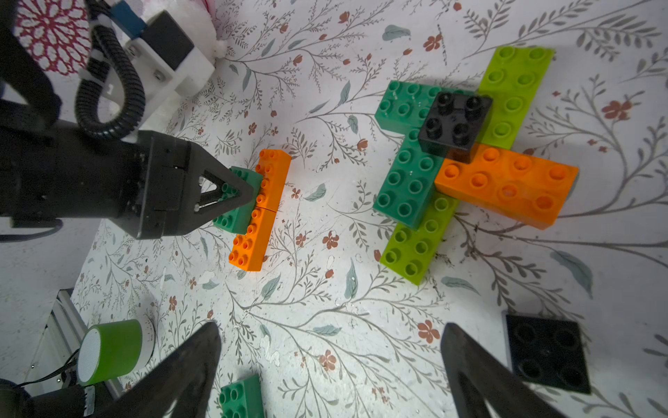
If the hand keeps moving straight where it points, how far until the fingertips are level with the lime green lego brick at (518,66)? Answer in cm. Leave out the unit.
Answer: 10.7
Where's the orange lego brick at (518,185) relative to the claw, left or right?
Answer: right
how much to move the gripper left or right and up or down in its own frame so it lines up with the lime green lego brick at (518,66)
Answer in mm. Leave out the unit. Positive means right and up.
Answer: 118, 95
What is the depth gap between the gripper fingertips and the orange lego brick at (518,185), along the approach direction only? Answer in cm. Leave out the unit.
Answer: 6.2
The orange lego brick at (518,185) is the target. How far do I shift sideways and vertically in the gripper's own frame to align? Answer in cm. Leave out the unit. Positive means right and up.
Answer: 10.6, 3.8
